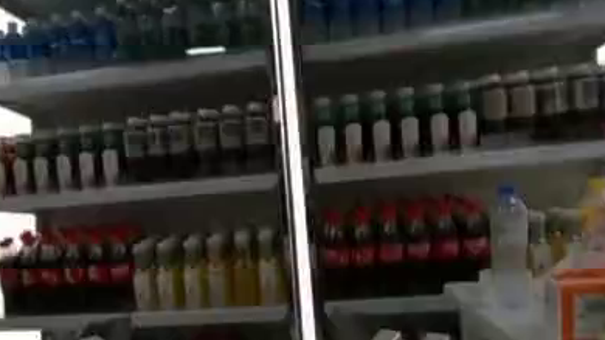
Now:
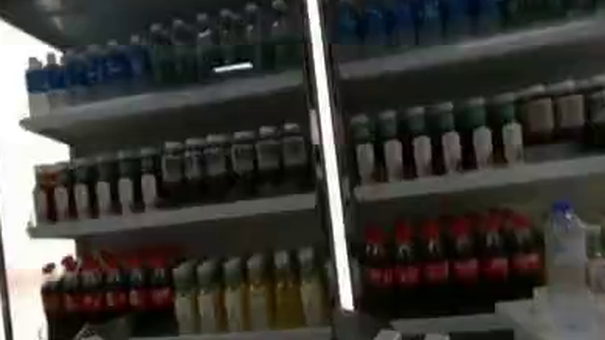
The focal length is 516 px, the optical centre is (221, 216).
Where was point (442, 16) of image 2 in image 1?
[406, 3]
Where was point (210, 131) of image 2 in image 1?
[173, 107]
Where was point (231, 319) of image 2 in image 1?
[190, 296]
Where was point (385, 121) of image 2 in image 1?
[347, 105]
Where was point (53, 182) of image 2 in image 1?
[12, 154]
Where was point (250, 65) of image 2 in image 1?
[216, 44]
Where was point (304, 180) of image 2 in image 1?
[268, 161]
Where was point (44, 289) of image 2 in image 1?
[0, 263]
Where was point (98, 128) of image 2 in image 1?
[60, 100]
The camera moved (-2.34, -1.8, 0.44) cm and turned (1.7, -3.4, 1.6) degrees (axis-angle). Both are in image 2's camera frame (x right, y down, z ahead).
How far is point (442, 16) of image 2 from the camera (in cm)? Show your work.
Match in image 1: (406, 3)
Lens distortion: small
With the camera's turn undone = (406, 3) rotated by (-1.7, 3.4, -1.6) degrees = (433, 11)
Parallax in x = 433 - 442 = -9 px, too small to triangulate
Depth by eye ≈ 137.9 cm
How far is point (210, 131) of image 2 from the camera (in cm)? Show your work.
Match in image 1: (173, 107)
Lens distortion: small
With the camera's turn undone = (173, 107) rotated by (-1.7, 3.4, -1.6) degrees = (201, 124)
Parallax in x = 201 - 210 = -9 px, too small to triangulate
Depth by eye ≈ 179.5 cm
